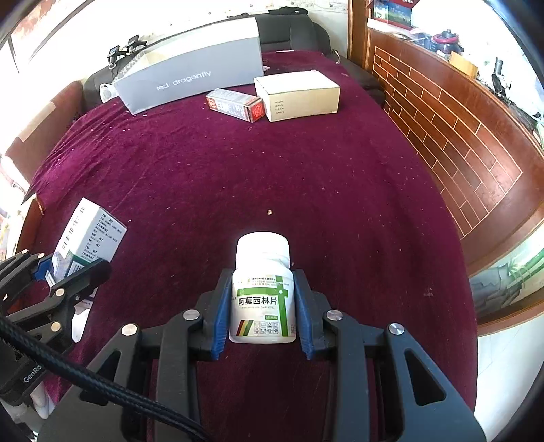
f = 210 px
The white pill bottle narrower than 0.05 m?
Yes.
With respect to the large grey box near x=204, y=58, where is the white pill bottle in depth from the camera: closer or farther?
Closer.
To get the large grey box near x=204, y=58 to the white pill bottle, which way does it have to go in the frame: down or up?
Down.
